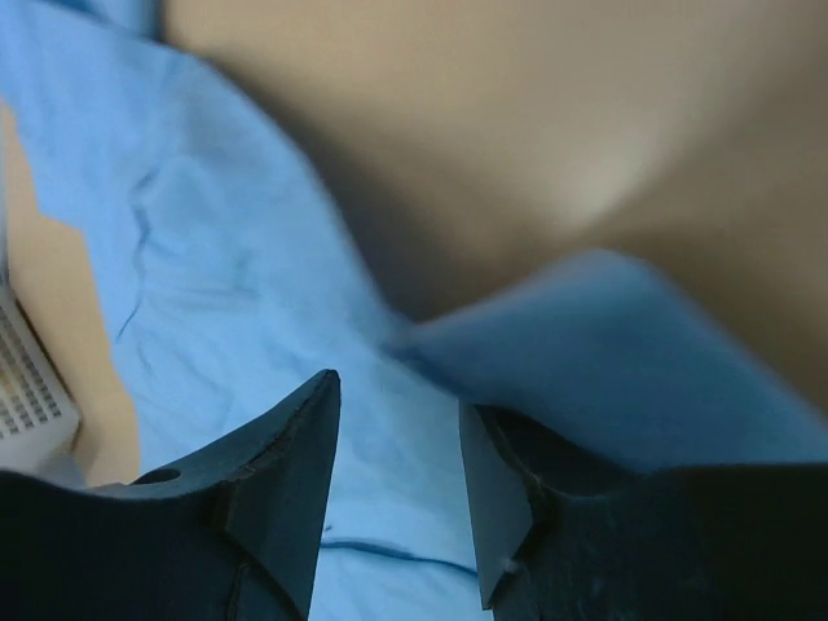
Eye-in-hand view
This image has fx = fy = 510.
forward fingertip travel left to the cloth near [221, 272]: 6.4 centimeters
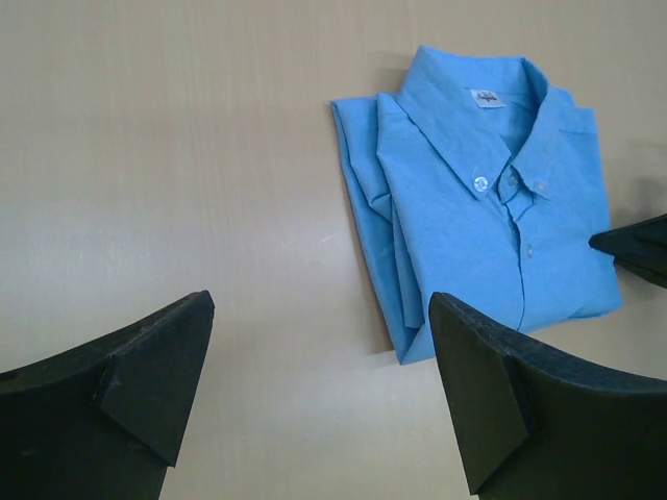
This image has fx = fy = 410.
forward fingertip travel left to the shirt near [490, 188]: 15.9 centimeters
